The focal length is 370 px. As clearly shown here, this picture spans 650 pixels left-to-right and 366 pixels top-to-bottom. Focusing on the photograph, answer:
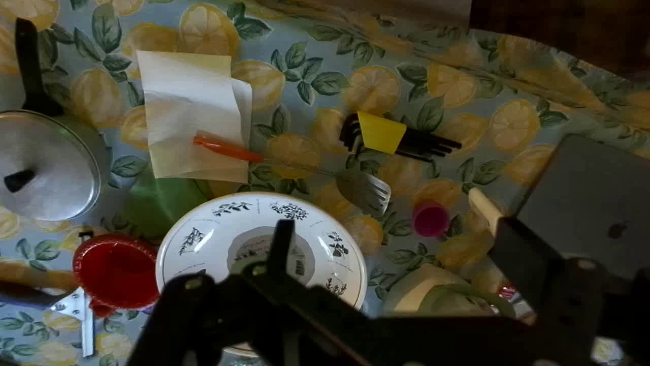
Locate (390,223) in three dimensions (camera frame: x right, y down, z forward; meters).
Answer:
(0.108, 0.064, 0.630)

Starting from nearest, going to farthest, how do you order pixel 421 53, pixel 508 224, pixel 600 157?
pixel 508 224 < pixel 421 53 < pixel 600 157

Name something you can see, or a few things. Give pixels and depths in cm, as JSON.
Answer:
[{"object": "black knob", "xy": [20, 180], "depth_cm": 47.8}]

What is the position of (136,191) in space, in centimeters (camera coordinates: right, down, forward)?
(-29.8, 1.0, 58.3)

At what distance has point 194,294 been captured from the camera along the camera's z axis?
101mm

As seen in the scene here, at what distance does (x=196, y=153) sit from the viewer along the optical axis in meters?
0.553

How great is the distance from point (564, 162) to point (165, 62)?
1.999 feet

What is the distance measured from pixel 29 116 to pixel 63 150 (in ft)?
0.175

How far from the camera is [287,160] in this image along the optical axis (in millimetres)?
573

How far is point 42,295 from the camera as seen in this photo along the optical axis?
2.182 feet

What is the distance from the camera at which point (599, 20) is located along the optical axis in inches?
49.69

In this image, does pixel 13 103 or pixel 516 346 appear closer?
pixel 516 346

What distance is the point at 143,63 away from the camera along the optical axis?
0.500 meters

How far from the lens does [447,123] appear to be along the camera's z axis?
1.826 ft

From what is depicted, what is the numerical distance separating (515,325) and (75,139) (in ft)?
1.809

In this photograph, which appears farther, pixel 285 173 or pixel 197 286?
pixel 285 173

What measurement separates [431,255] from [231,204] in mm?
359

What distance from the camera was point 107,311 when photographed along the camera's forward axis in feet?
2.204
